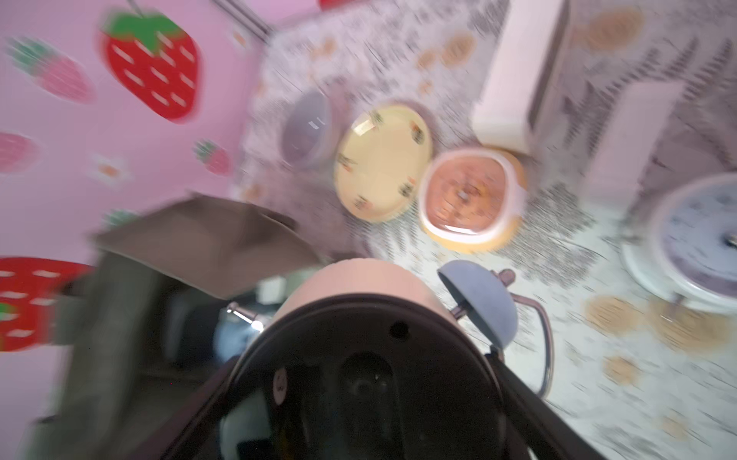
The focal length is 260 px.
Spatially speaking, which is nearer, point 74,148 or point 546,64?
point 546,64

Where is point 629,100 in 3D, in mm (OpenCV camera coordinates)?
(188, -82, 182)

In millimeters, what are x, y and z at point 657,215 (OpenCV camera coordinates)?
(192, -6, 168)

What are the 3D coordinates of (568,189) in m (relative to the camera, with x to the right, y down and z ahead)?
(0.190, -0.031, 0.240)

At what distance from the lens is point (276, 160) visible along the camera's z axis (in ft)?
1.75

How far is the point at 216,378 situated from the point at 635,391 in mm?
290

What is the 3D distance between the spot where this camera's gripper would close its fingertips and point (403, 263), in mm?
238

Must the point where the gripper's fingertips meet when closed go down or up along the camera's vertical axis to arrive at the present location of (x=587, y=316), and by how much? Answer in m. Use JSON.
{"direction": "down", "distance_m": 0.022}

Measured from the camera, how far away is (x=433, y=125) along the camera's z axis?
1.087 feet

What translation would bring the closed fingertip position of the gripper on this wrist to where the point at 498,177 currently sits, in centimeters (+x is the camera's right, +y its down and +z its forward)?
(12.8, -9.4, 15.1)

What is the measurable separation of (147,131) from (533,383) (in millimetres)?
752

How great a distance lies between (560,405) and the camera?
22.2 centimetres

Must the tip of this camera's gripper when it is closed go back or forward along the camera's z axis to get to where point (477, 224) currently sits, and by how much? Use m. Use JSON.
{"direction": "forward", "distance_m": 0.158}

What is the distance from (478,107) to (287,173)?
1.218 feet

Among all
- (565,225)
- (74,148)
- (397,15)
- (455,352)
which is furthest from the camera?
(74,148)

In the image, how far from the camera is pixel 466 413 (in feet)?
0.22

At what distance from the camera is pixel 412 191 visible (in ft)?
1.07

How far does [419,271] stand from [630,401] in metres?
0.20

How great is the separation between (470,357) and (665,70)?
0.31 m

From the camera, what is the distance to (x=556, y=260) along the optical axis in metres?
0.24

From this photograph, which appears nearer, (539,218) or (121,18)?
(539,218)

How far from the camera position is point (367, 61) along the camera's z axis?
419 millimetres

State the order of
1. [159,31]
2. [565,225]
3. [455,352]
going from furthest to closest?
[159,31]
[565,225]
[455,352]

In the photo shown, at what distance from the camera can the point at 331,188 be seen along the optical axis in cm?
42.5

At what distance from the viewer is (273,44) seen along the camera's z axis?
0.61 metres

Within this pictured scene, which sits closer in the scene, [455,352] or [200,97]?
[455,352]

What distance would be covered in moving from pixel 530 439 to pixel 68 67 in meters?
0.73
